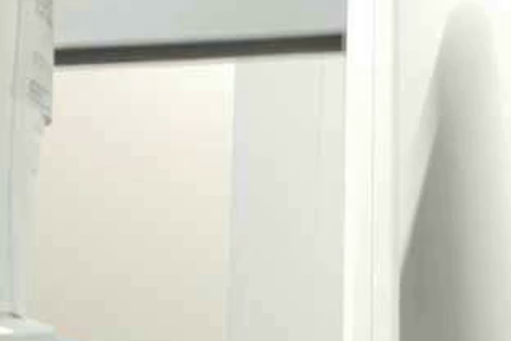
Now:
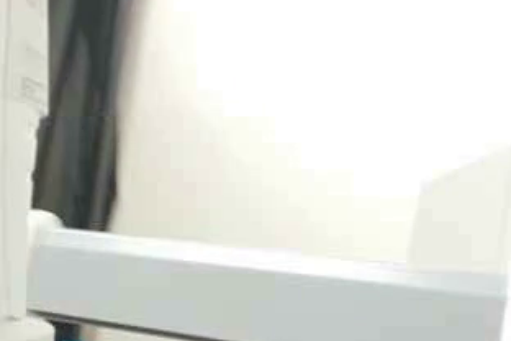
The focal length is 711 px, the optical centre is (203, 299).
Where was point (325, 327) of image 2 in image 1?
[178, 7]
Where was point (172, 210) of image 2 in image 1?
out of view
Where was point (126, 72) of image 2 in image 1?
out of view
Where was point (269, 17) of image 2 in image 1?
out of view
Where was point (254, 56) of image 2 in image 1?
out of view
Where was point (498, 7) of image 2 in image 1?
out of view
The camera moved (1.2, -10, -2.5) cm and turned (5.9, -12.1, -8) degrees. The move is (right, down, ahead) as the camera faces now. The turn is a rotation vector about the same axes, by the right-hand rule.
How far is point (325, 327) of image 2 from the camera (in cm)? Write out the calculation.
In image 1: (178, 7)
Lens distortion: small
Corrected for the turn = (178, 7) rotated by (-5.9, 12.1, 8) degrees = (363, 94)
Parallax in y = 94 - 327 = -233 px
Pixels from centre = 94 - 299 = -205 px
Depth = (focal length * move down - pixels from centre * move ahead) / parallax = (711 * (-10) - (-205) * (-2.5)) / (-233) = (-7110 - 512.5) / (-233) = -7622.5 / (-233) = 32.7 cm
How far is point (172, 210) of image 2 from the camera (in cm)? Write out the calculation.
In image 1: out of view, so can't triangulate
Depth ~ 131.4 cm
